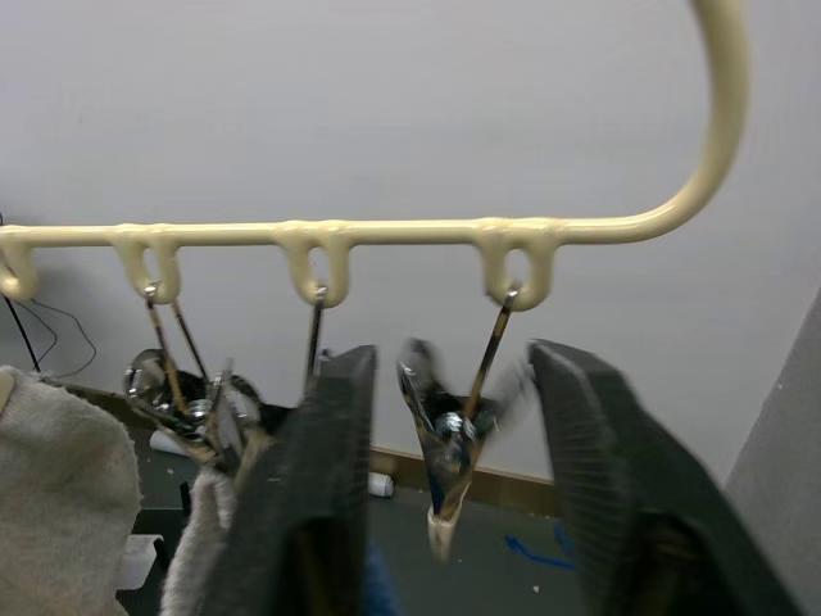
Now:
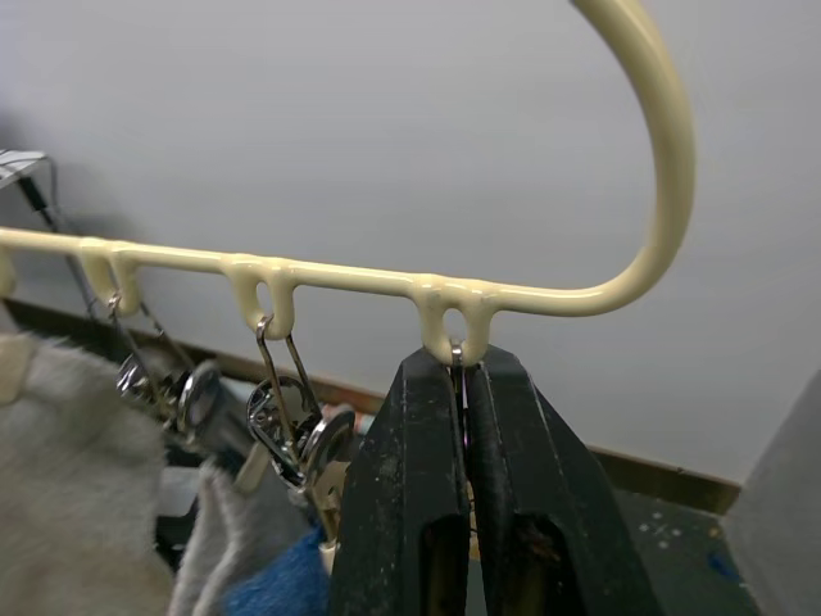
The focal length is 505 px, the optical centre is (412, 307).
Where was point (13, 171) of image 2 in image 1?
out of view
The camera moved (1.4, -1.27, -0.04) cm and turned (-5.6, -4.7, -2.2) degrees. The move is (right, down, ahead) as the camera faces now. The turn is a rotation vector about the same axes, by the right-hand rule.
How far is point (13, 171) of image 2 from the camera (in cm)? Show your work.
In image 1: out of view, so can't triangulate
Estimated depth ≈ 81.3 cm
